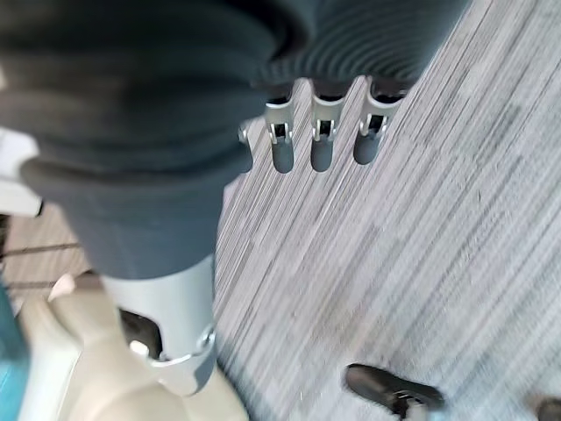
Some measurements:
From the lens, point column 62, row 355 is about 746 mm away.
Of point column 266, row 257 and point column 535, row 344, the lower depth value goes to point column 535, row 344.
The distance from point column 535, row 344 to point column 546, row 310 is 59 mm.
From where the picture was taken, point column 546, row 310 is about 444 mm away.
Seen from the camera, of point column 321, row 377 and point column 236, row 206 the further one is point column 236, row 206.
